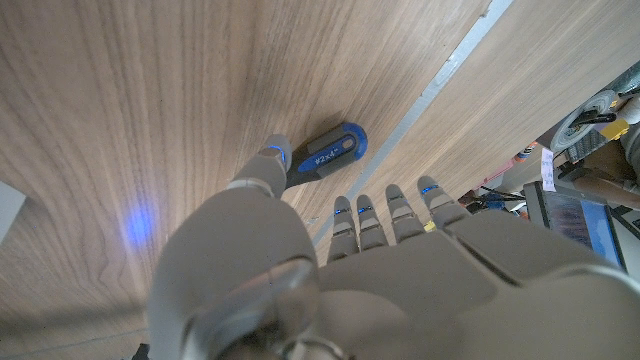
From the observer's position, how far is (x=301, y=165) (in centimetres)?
20.2

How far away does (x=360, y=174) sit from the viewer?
11.02 inches

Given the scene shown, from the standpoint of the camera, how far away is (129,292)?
0.339 meters

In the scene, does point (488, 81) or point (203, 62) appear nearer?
point (203, 62)

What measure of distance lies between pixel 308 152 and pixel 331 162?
0.022 metres

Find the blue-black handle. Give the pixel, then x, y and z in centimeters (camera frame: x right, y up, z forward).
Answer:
[325,155], at (0.4, 2.9, 19.6)

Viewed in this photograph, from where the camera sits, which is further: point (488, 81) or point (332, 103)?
point (488, 81)

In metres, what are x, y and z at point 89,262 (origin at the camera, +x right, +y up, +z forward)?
(-0.270, -0.077, 0.258)

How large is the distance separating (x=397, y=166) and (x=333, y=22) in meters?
0.187

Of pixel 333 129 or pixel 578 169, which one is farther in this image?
pixel 578 169

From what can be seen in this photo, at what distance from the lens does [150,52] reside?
0.129 meters

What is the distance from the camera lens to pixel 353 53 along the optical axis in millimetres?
163

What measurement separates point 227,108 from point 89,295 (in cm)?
35.3

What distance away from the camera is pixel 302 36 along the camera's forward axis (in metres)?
0.146

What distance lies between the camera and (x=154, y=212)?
8.95 inches

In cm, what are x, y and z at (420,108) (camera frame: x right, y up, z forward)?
(10.1, 7.7, 22.4)

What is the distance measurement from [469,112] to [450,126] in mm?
22

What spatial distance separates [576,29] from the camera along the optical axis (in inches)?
8.09
